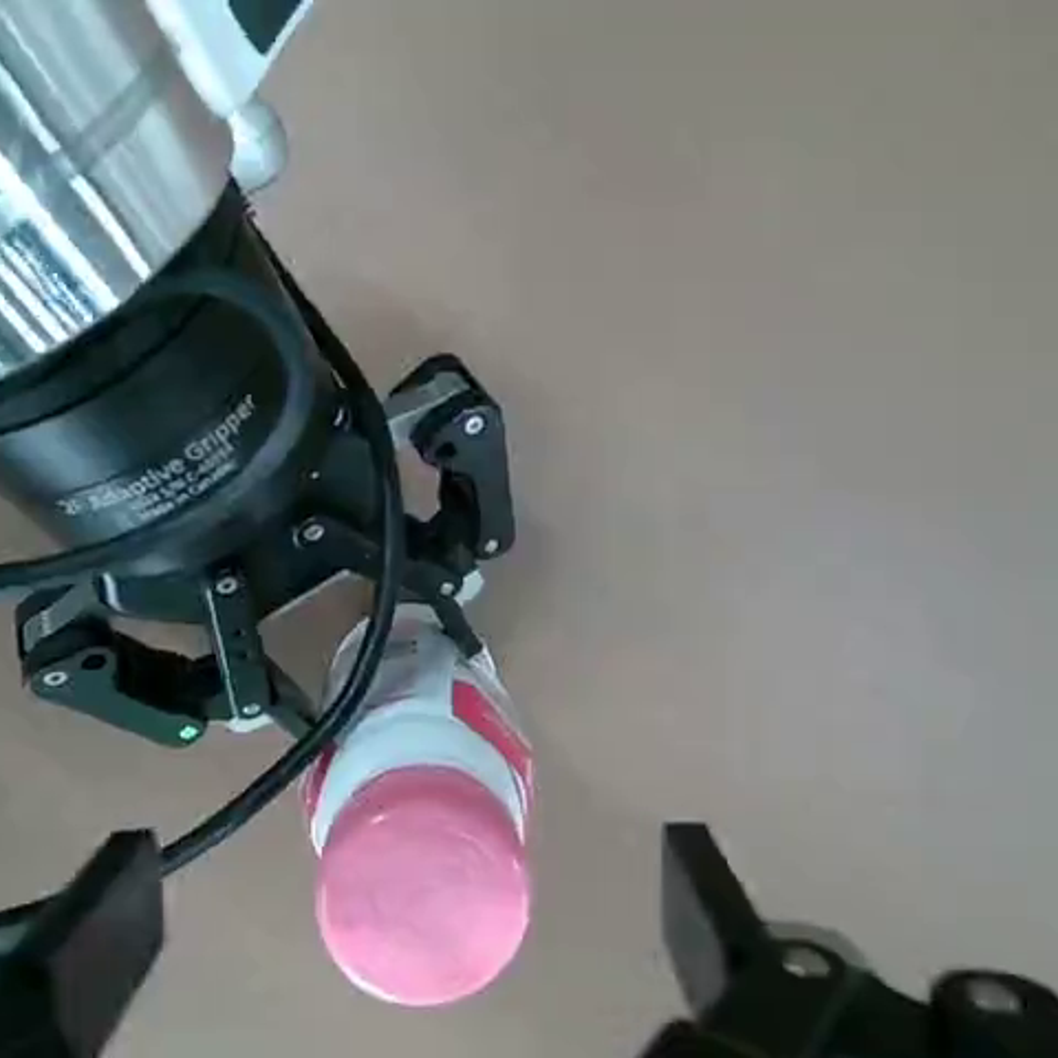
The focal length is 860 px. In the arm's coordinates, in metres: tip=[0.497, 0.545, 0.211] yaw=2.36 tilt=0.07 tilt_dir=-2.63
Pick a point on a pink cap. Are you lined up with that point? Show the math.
Pink cap: pixel (424, 893)
Spot straight below the gripper: (419, 831)
Error right in the picture ~ 0.001 m
Error up in the picture ~ -0.011 m
Picture right, in the arm's axes = (cos(yaw), sin(yaw)) = (cos(2.36), sin(2.36)) = (-0.710, 0.704)
Picture up, in the arm's axes = (-sin(yaw), cos(yaw)) = (-0.704, -0.710)
Move = error right * picture right + error up * picture up = 0.001 * (-0.710, 0.704) + (-0.011) * (-0.704, -0.710) = (0.007, 0.009) m
Target = tip + move = (0.497, 0.545) + (0.007, 0.009) = (0.504, 0.554) m
Distance to move = sqrt(0.007**2 + 0.009**2) = 0.011 m
Lined up (within 0.02 m)? 0.011 < 0.02, so yes
